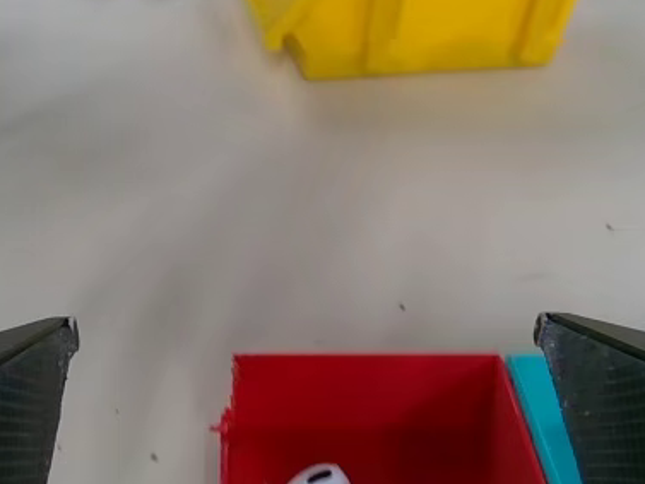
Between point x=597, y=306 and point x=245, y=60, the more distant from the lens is point x=245, y=60.
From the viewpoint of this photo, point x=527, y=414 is 0.179 meters away.
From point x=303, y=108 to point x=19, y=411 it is 0.283 meters.
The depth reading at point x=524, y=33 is 0.382 meters.
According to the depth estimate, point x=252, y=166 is 0.303 meters from the camera.
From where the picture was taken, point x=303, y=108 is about 0.344 meters away.
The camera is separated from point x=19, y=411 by 0.075 meters.
